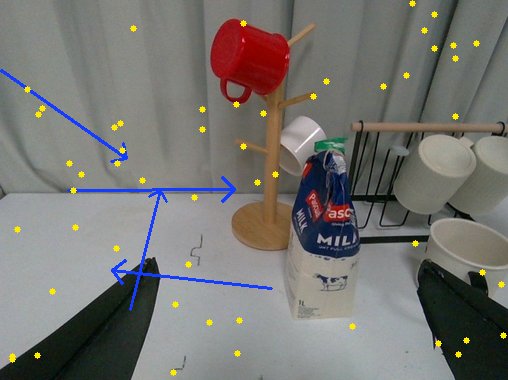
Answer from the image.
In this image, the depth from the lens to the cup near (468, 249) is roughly 0.42 meters.
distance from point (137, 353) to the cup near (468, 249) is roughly 0.47 meters
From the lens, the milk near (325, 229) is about 0.31 meters away.
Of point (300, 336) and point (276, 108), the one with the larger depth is point (276, 108).
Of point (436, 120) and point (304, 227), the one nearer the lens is point (304, 227).
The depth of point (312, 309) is 0.38 meters.
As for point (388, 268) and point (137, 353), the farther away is point (388, 268).
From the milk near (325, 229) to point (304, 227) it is 0.04 meters.
